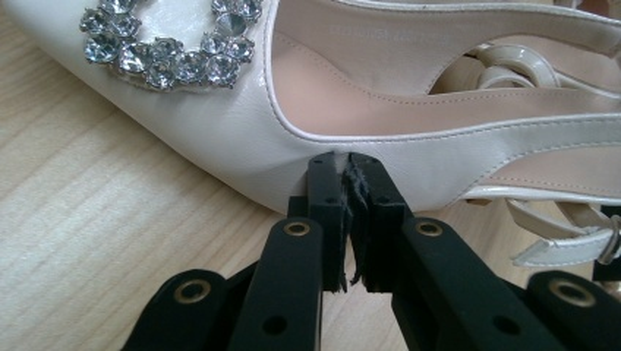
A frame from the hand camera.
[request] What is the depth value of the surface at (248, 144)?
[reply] 9.8 cm from the camera.
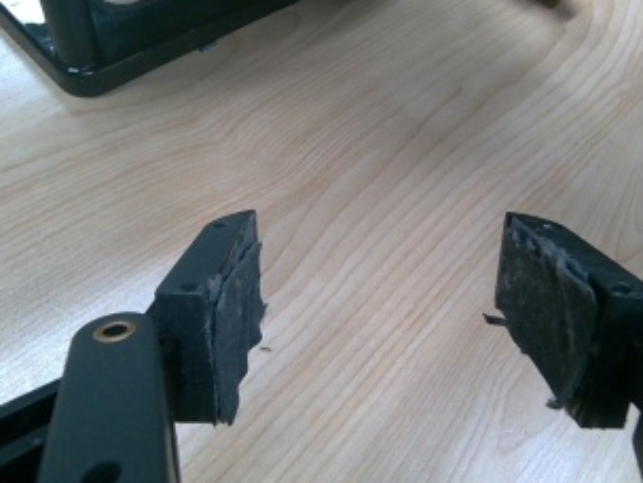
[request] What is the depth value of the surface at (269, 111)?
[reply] 22.6 cm from the camera.
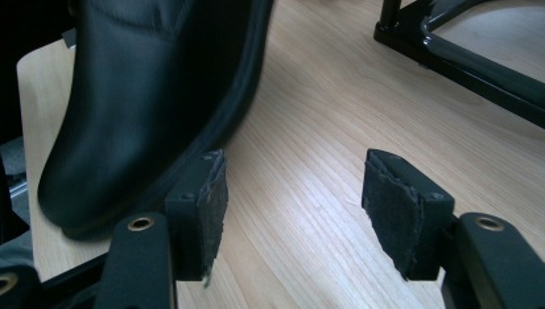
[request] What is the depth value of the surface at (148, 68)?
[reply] 17.4 cm from the camera.
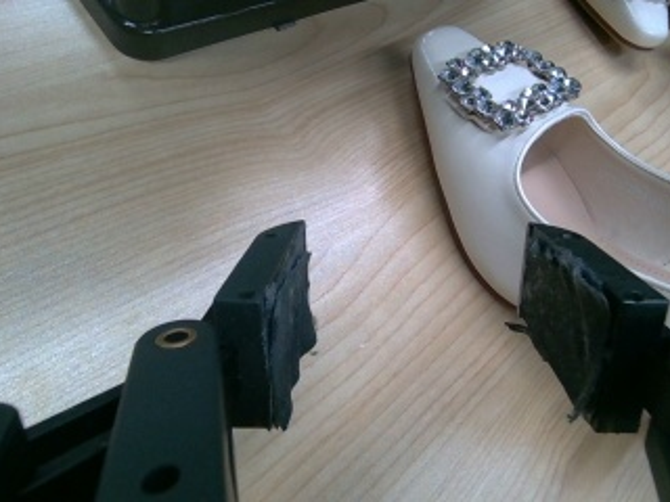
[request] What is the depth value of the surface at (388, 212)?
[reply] 18.4 cm from the camera.
